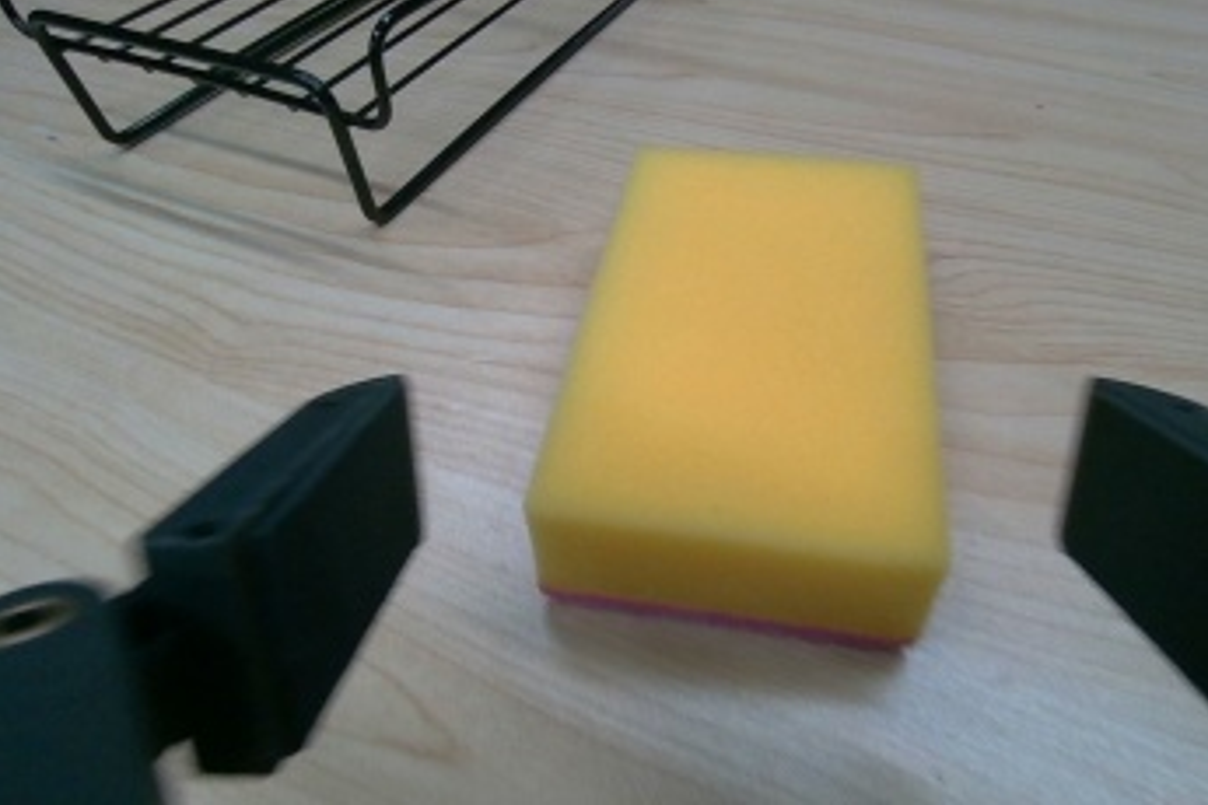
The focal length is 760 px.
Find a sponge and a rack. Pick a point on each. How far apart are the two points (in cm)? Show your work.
Sponge: at (733, 498), depth ≈ 12.2 cm
Rack: at (285, 8), depth ≈ 31.8 cm
Offset across the image ≈ 24.7 cm
Depth offset = 31.8 − 12.2 = 19.6 cm
Total distance = √(offset across the image² + depth offset²) = √(24.7² + 19.6²) = 31.5 cm
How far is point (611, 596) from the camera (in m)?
0.14
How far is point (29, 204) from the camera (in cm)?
22.9
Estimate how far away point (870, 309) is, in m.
0.15
